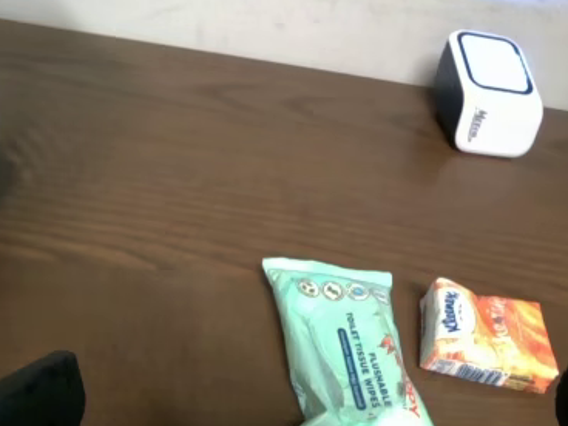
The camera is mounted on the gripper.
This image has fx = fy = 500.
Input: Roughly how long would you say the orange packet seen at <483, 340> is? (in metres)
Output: around 0.076 m
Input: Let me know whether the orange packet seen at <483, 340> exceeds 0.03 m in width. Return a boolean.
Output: True
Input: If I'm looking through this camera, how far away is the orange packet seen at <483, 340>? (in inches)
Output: 11.3 in or so.
